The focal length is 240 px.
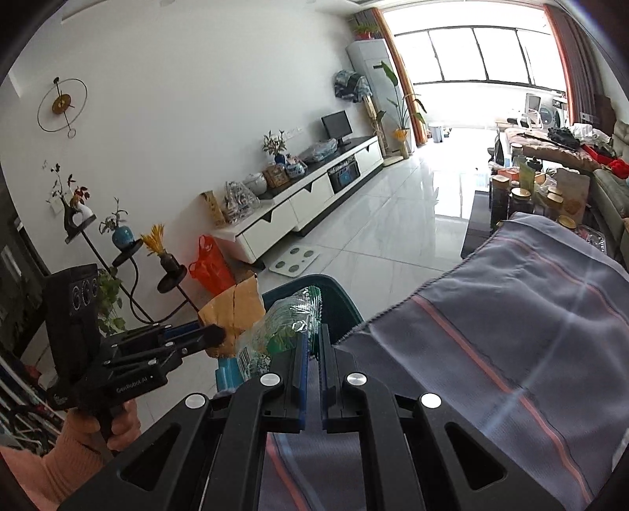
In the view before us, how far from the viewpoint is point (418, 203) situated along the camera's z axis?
1.744 metres

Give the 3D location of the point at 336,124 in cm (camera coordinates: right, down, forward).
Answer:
(27.4, -156.8, 223.4)

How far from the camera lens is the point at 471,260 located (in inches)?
8.33

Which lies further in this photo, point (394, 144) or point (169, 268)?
point (394, 144)

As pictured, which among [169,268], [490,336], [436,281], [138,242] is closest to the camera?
[490,336]

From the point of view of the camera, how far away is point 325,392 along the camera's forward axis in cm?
7.4

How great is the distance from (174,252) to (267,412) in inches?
66.82

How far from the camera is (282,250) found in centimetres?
182.7

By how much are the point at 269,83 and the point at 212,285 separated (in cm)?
181.4

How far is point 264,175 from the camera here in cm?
177.8

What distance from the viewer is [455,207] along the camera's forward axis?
1.548 metres

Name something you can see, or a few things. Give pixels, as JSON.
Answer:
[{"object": "clear wrapper", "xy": [281, 334]}]

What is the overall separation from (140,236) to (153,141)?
663 millimetres

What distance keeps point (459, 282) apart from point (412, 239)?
1366mm

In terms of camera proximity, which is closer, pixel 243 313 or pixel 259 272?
pixel 243 313

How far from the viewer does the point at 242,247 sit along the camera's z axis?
152.8cm

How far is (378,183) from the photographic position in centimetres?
226.5

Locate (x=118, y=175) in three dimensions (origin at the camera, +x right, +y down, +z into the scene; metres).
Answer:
(-1.240, -0.613, 1.095)
